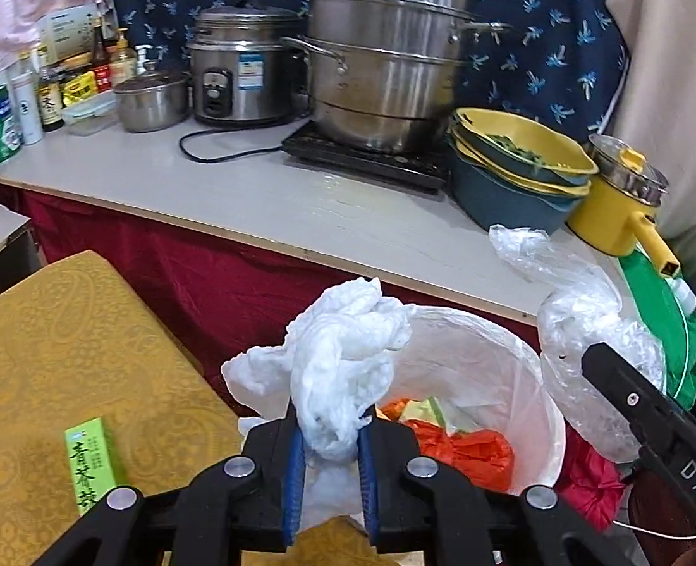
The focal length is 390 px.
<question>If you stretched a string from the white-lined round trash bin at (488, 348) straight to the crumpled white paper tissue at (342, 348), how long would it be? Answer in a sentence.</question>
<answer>The distance of the white-lined round trash bin at (488, 348) from the crumpled white paper tissue at (342, 348) is about 14.6 inches.</answer>
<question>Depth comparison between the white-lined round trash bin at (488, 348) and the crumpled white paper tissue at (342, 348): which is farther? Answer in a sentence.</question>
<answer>Between the white-lined round trash bin at (488, 348) and the crumpled white paper tissue at (342, 348), the object deeper in the scene is the white-lined round trash bin.</answer>
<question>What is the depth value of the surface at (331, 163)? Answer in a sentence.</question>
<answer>The surface at (331, 163) lies at roughly 26.0 inches from the camera.</answer>
